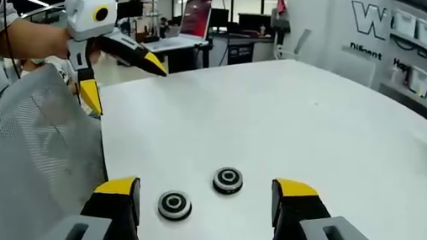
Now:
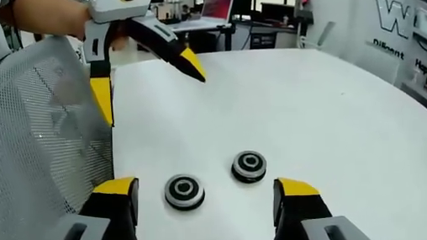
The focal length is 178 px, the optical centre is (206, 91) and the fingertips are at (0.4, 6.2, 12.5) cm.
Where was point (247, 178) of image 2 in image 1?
[227, 191]
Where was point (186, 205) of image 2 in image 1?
[176, 216]
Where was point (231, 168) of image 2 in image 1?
[212, 183]
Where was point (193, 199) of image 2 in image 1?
[182, 211]
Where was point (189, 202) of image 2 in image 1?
[179, 214]
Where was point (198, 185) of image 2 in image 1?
[186, 199]
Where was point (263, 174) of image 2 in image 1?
[240, 186]
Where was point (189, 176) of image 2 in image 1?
[178, 192]
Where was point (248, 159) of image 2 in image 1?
[226, 174]
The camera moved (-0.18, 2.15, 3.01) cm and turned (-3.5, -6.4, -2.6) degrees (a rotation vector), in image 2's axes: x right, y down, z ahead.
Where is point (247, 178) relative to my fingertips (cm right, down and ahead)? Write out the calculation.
Same point in image 1: (227, 191)
Lens distortion: too large to triangulate
Estimated depth ≈ 18.7 cm
Right of the camera ≈ 4.9 cm
Down from the camera ≈ 10.2 cm
Offset = (right, down, depth) − fingertips = (4.9, 10.2, 18.7) − (0.4, 6.2, 12.5) = (4.5, 4.0, 6.2) cm
If I closed now, would that point be between the fingertips? no
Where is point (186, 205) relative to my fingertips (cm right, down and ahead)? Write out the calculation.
Same point in image 1: (176, 216)
Lens distortion: too large to triangulate
Estimated depth ≈ 15.1 cm
Right of the camera ≈ -2.0 cm
Down from the camera ≈ 11.3 cm
Offset = (right, down, depth) − fingertips = (-2.0, 11.3, 15.1) − (0.4, 6.2, 12.5) = (-2.4, 5.1, 2.6) cm
If I closed now, would that point be between the fingertips? no
